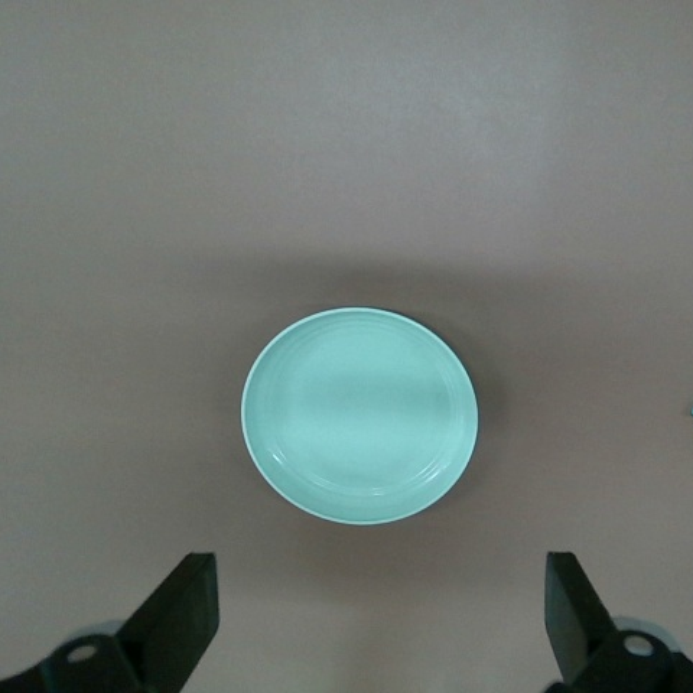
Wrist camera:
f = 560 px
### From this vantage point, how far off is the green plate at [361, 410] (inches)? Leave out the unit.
19.2

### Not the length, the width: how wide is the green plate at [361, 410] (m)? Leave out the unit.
0.196

